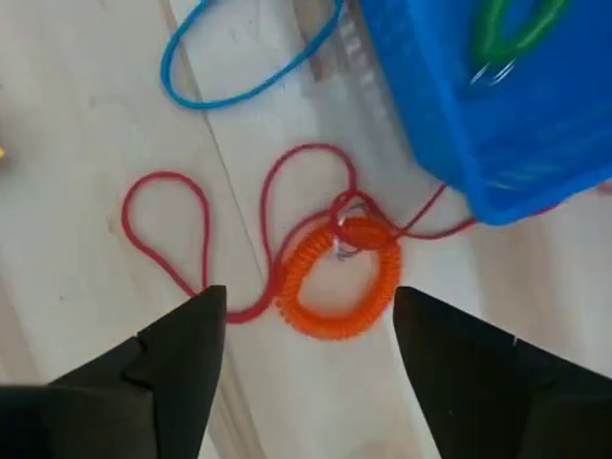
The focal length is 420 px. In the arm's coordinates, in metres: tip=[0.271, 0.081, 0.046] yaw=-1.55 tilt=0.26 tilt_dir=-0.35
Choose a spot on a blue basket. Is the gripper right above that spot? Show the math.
Blue basket: at (502, 128)
Where the gripper would land: (284, 259)
Error right in the picture ≈ 0.088 m
Error up in the picture ≈ 0.054 m
Picture right, in the arm's axes = (cos(yaw), sin(yaw)) = (cos(-1.55), sin(-1.55)) = (0.021, -1.000)
Picture up, in the arm's axes = (-sin(yaw), cos(yaw)) = (1.000, 0.021)
Move = error right * picture right + error up * picture up = 0.088 * (0.021, -1.000) + 0.054 * (1.000, 0.021) = (0.056, -0.087) m
Goal = tip + move = (0.271, 0.081) + (0.056, -0.087) = (0.327, -0.006) m
Length of the move = sqrt(0.056^2 + (-0.087)^2) = 0.103 m
Lined up (within 0.02 m)? 0.103 >= 0.02, so no
